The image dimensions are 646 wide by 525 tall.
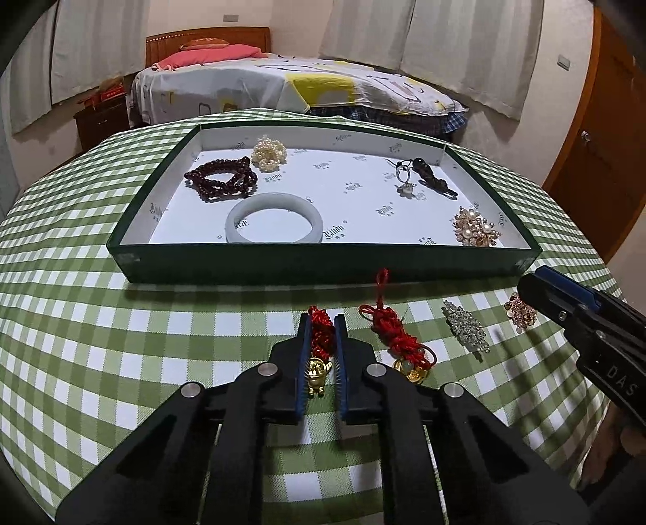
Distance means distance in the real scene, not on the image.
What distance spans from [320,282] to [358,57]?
206.6cm

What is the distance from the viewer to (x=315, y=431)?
0.307 feet

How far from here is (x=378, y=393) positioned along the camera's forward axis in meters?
0.070

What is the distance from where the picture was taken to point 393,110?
0.725 metres

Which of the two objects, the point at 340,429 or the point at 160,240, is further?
the point at 160,240

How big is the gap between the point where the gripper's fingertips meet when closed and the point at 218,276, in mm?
65

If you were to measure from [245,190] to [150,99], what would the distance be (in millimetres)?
1600

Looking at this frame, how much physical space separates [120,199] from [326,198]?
211 millimetres

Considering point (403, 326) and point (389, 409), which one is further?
point (403, 326)

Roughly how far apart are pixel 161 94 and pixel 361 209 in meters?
1.385

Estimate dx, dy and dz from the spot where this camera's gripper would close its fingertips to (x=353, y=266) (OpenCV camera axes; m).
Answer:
(0.017, -0.032, 0.009)

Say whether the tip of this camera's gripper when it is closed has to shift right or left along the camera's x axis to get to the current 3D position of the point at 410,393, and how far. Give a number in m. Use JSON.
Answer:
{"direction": "right", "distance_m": 0.027}

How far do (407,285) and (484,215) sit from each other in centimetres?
16.4

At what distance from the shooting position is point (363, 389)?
7.1 cm

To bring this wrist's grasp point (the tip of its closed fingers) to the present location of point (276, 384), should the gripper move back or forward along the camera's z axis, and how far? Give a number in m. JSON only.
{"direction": "back", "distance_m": 0.058}

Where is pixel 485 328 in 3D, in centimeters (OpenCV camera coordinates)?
(11.2, 4.7, 14.2)

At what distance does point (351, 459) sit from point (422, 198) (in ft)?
0.785

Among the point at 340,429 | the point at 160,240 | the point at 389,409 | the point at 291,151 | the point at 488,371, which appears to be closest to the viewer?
the point at 389,409

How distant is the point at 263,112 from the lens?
0.408m

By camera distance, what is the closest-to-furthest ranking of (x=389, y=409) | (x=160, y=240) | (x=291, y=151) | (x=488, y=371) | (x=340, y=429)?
(x=389, y=409)
(x=340, y=429)
(x=488, y=371)
(x=160, y=240)
(x=291, y=151)

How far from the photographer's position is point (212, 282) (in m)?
0.137

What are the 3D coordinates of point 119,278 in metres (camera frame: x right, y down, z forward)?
(-0.141, 0.012, 0.129)

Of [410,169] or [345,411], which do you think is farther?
[410,169]

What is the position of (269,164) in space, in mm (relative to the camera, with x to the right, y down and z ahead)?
(-54, -96, 231)

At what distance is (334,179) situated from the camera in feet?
0.780

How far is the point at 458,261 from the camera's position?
0.149m

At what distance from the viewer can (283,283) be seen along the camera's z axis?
0.146 m
